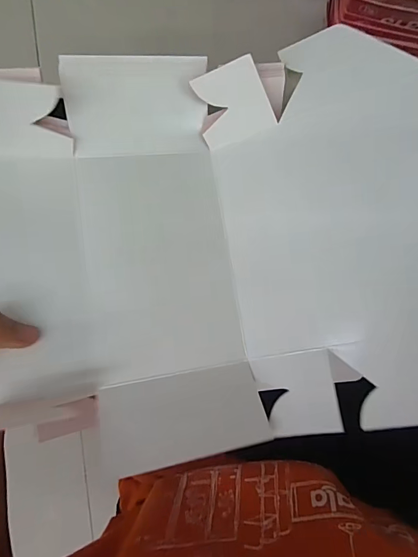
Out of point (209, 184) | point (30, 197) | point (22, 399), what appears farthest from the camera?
point (209, 184)

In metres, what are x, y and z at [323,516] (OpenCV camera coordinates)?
(0.080, 0.164, 0.280)

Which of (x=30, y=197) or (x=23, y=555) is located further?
(x=23, y=555)

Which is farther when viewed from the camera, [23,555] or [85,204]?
[23,555]

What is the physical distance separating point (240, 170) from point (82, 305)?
0.515ft

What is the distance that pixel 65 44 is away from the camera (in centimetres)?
61.9

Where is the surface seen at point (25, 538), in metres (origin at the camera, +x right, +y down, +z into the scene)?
(-0.148, 0.207, 0.335)

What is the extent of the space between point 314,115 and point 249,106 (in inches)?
1.97

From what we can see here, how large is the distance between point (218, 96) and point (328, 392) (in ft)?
0.751

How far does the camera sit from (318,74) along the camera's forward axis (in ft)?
0.916

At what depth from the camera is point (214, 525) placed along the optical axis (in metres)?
0.293

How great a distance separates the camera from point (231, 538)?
28.5cm

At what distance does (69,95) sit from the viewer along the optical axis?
282 millimetres

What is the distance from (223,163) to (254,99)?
2.07 inches

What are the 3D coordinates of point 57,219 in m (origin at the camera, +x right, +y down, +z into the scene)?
(-0.110, -0.045, 0.287)

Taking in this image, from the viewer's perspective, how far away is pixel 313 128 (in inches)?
11.31

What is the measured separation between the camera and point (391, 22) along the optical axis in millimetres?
351

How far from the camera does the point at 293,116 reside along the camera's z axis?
290 mm

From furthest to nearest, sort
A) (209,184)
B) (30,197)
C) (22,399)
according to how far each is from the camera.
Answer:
1. (209,184)
2. (30,197)
3. (22,399)

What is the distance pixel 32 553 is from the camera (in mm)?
335

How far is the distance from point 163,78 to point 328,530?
34.0cm

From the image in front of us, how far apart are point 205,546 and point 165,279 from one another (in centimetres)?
18.8
